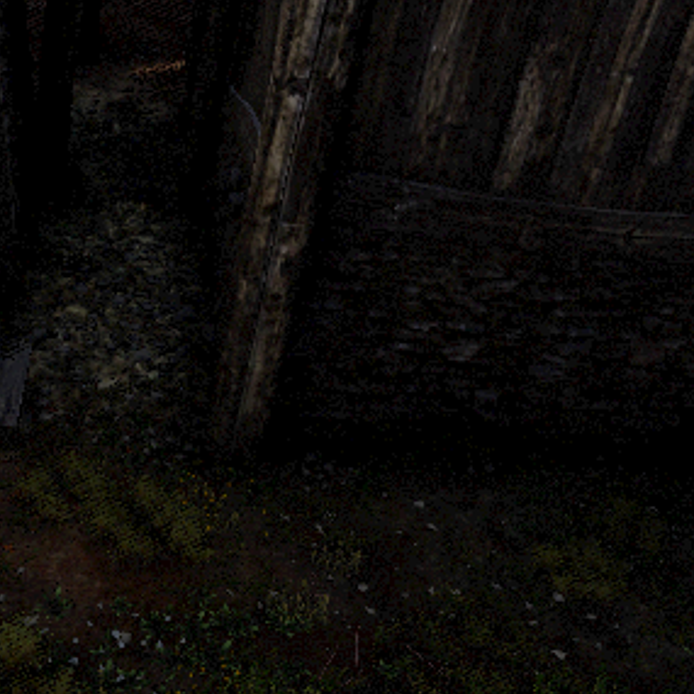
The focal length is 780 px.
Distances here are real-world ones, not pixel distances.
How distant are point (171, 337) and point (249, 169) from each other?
7.35 feet

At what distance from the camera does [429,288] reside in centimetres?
709

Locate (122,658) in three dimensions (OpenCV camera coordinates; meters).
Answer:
(-1.54, 2.13, 4.91)

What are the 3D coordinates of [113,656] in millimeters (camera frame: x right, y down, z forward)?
(-1608, 2121, 4917)

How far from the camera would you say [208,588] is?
5.67 meters

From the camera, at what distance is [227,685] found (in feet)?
15.0

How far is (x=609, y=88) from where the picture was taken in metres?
6.78

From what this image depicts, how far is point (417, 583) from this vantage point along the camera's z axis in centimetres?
615

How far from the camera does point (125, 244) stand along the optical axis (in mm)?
9995

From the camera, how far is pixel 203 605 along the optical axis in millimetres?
5514

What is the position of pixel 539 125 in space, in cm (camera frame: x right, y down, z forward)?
(146, -166, 675)

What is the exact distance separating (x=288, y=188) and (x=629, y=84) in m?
2.81

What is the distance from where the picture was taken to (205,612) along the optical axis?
17.4ft

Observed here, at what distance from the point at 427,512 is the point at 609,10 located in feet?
13.5

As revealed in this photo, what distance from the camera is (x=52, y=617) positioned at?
5128 mm

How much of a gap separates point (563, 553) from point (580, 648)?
0.96 meters

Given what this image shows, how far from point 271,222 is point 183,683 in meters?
3.51
